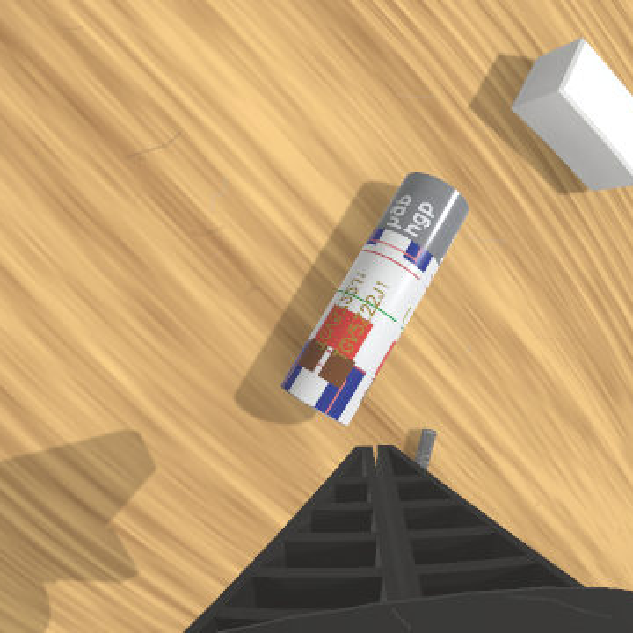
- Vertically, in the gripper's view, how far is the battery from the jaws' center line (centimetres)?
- up by 1.7 centimeters
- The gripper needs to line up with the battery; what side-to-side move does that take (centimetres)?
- right by 0.4 centimeters
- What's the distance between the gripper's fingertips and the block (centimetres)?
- about 13.0 centimeters
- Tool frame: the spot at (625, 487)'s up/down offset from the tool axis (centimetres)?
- down by 8.6 centimeters
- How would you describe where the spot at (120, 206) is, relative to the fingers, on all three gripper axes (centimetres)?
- left by 6.2 centimeters, then up by 4.1 centimeters, then forward by 5.3 centimeters
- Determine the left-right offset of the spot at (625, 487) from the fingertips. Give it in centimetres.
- right by 12.8 centimeters
